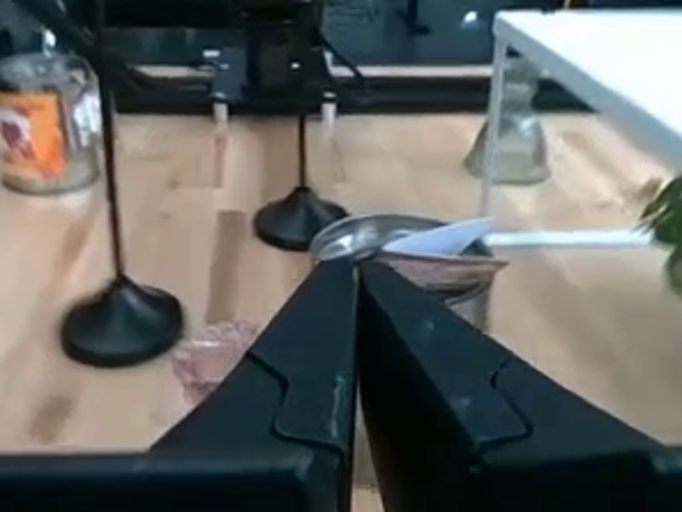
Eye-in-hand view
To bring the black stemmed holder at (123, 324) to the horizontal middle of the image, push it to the right.
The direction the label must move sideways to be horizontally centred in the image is right.
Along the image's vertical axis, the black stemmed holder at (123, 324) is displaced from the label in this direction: down.
